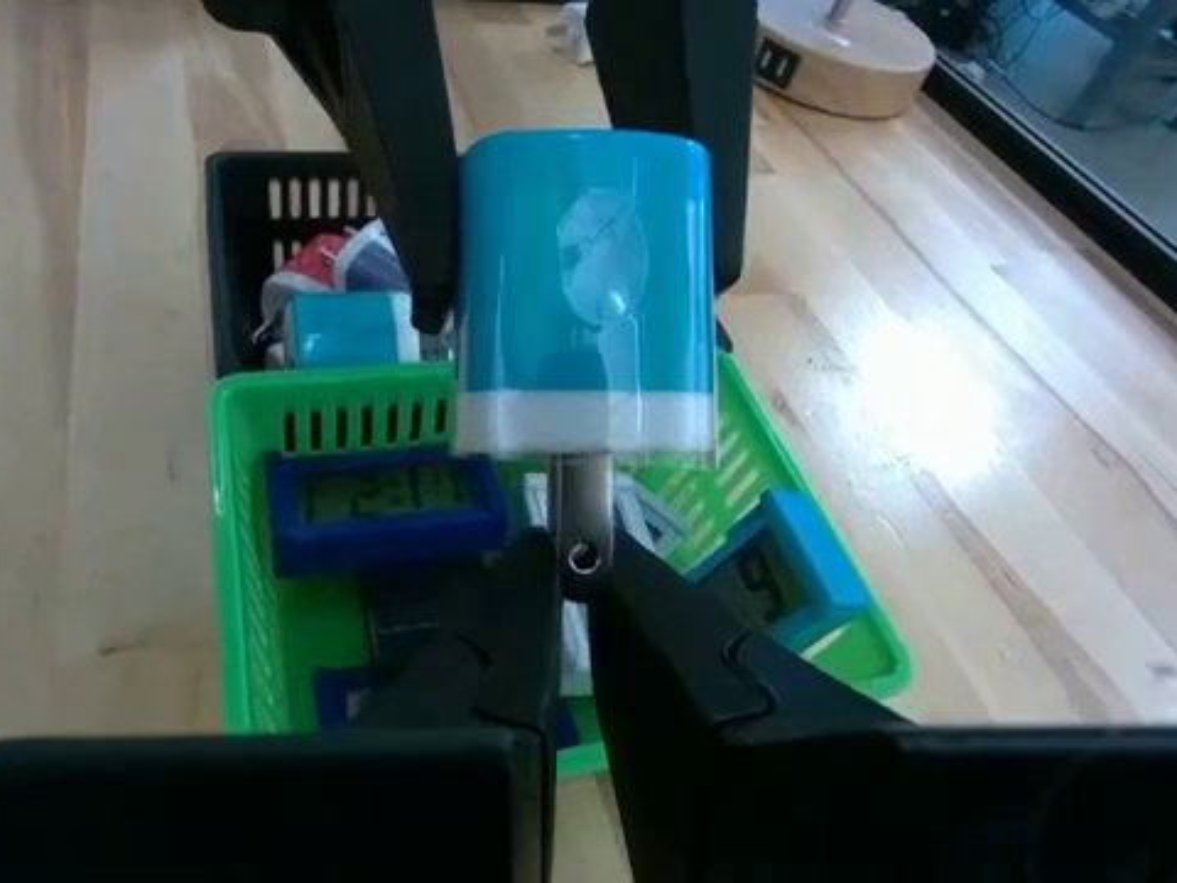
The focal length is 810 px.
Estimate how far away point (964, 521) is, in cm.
29.9
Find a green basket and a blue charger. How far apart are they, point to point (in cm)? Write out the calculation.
Green basket: at (297, 413), depth ≈ 21.2 cm
Blue charger: at (780, 575), depth ≈ 19.8 cm
Difference in the image plane ≈ 13.0 cm
Depth difference = 21.2 - 19.8 = 1.4 cm
Distance = √(difference in the image plane² + depth difference²) = √(13.0² + 1.4²) = 13.1 cm
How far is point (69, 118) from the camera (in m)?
0.360
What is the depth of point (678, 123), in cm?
10.2
